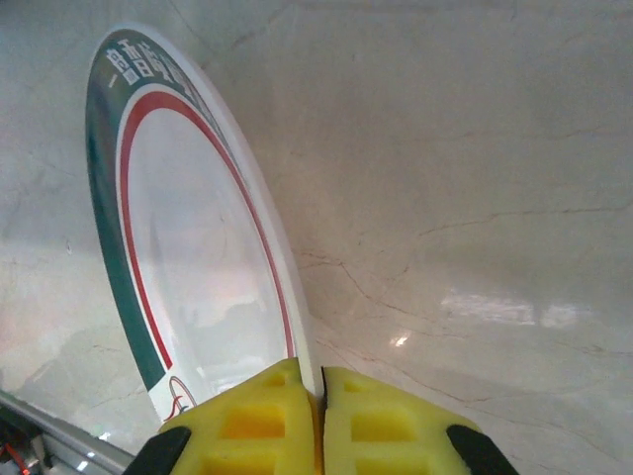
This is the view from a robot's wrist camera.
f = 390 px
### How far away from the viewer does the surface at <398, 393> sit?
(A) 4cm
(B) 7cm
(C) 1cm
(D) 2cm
B

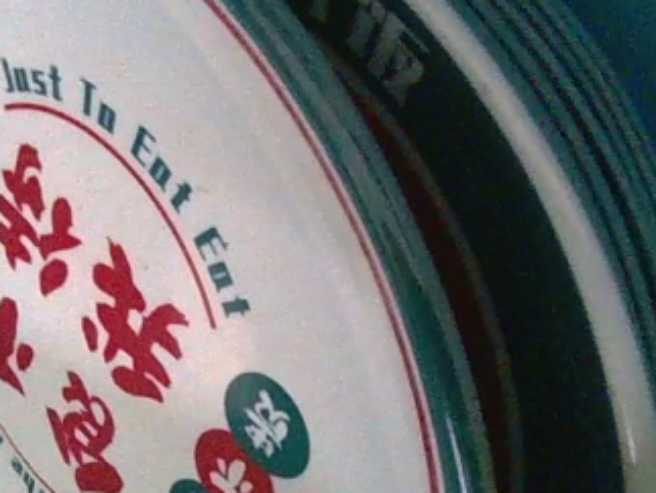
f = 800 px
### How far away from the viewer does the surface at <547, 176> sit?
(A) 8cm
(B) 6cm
A

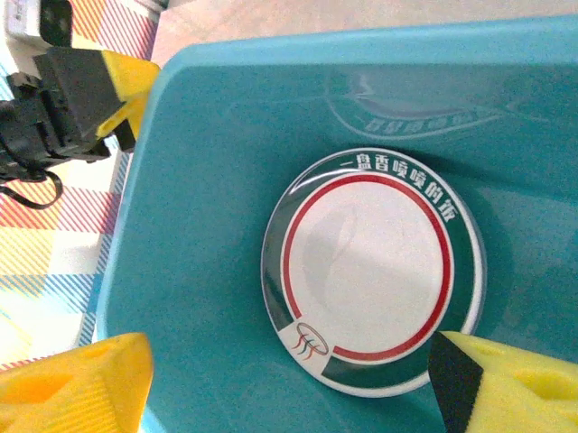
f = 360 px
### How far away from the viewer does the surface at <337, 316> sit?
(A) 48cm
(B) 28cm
B

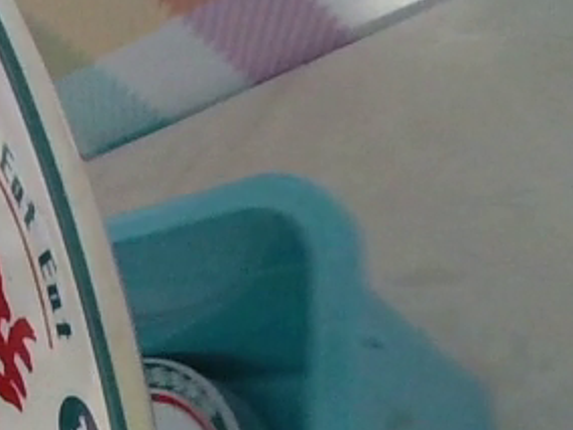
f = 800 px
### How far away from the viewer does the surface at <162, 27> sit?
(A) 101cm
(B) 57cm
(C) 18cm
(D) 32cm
B

